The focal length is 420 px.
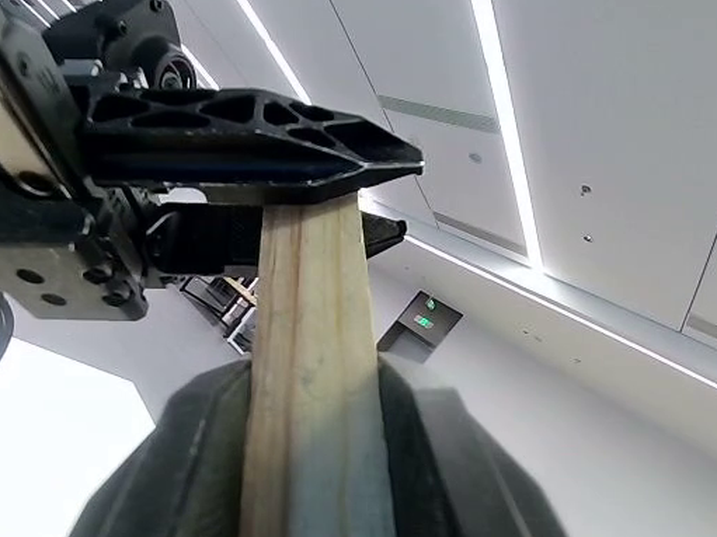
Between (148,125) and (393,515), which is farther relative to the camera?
(148,125)

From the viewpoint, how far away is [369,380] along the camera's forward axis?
0.088m

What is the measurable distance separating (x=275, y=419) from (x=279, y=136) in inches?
2.73

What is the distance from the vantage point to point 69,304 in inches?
5.07

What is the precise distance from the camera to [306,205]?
0.116 meters

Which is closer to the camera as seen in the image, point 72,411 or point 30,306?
point 30,306

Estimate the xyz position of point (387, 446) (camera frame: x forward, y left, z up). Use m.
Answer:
(0.080, -0.006, -0.035)

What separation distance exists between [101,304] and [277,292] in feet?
0.222

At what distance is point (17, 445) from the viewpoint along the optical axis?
0.445m

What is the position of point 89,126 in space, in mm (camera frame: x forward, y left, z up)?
(112, 70, 37)

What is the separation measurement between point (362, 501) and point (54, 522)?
0.497 meters

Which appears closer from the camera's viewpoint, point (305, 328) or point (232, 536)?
point (232, 536)

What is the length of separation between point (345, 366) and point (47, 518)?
1.623ft

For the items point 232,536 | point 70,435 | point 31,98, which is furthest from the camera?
point 70,435

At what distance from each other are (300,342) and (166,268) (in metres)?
0.088

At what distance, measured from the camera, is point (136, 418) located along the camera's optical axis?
66.4cm

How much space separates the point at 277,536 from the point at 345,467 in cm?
1.6

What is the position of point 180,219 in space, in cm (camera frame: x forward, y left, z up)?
(16.1, 6.8, 1.8)

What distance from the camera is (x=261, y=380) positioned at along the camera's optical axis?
8.6 cm

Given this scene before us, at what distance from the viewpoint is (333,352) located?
0.092 m

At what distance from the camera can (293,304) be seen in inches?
3.96

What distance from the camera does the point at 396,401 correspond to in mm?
80

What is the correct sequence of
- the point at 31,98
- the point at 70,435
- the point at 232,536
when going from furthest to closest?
the point at 70,435 > the point at 31,98 > the point at 232,536
